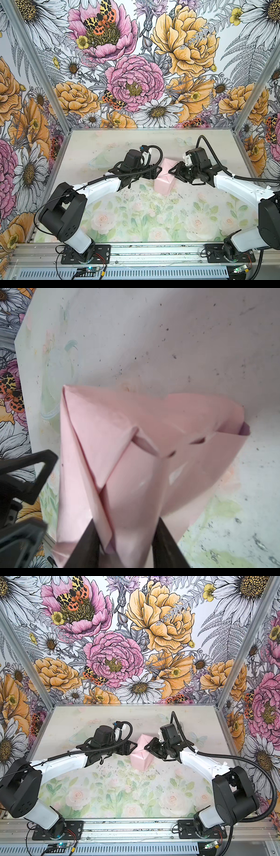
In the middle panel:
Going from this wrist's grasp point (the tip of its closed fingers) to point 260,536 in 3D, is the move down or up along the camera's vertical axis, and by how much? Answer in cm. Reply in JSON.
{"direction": "down", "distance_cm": 3.8}

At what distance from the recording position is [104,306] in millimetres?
249

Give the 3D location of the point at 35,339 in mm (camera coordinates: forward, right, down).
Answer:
(438, -302, -237)

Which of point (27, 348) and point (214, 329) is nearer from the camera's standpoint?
point (214, 329)

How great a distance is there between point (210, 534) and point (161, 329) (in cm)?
22.7

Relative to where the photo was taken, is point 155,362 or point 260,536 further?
point 155,362

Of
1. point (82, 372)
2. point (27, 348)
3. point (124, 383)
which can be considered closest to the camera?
point (124, 383)

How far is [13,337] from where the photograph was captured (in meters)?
0.60

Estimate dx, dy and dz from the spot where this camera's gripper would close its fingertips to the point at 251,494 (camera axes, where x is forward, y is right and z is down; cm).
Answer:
(6.0, 11.2, 0.3)

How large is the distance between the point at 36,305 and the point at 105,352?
0.33 m

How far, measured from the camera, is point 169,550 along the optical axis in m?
0.06

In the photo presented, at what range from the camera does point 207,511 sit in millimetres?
176

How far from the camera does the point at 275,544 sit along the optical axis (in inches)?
5.64

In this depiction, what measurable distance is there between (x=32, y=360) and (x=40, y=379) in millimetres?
79

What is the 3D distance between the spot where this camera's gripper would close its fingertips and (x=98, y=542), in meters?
0.02

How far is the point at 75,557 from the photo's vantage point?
5.9 centimetres

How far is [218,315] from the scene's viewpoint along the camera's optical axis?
0.516 feet

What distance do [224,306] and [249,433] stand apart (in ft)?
0.36

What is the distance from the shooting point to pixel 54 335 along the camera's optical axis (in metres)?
0.36

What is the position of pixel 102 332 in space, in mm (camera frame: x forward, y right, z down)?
(259, -63, -145)

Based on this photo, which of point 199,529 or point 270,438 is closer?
point 270,438

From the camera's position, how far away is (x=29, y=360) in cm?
48.5

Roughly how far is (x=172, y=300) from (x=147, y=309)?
3.5cm

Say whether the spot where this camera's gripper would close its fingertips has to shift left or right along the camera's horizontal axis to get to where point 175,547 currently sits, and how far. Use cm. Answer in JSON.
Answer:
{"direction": "right", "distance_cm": 2.5}

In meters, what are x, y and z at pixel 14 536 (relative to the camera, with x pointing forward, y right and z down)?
(0.090, -0.080, 0.065)

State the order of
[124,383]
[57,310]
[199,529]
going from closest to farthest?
[199,529] → [124,383] → [57,310]

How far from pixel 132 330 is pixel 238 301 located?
0.399 ft
